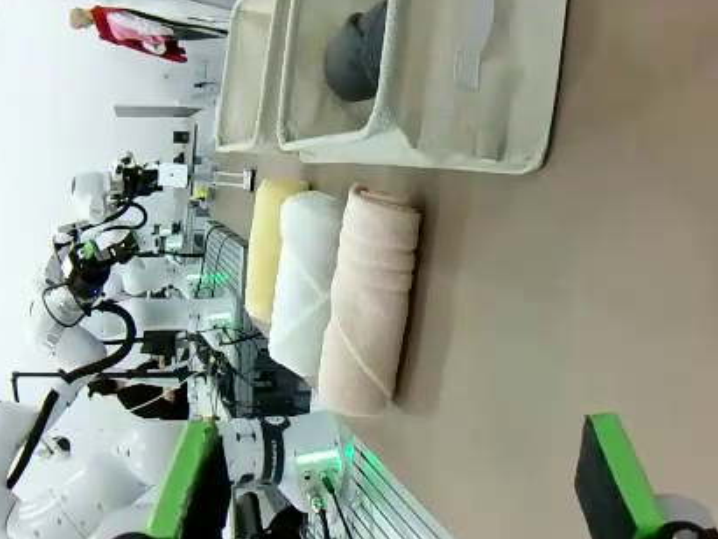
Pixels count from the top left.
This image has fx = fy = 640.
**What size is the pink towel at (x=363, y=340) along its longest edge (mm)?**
Maybe 206 millimeters.

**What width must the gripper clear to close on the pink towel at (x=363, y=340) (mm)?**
I'd estimate 72 millimeters.

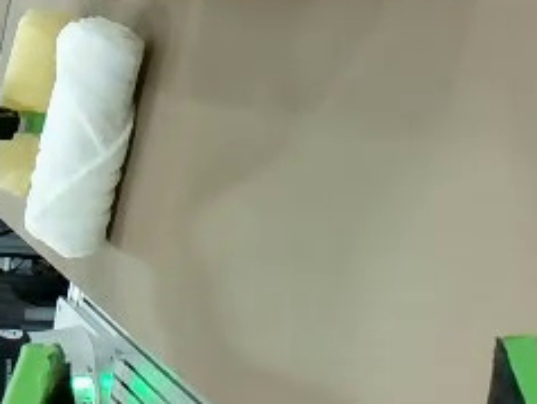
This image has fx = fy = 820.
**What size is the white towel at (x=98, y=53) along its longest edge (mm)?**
Maybe 218 millimeters.

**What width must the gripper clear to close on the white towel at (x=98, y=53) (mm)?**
I'd estimate 77 millimeters.

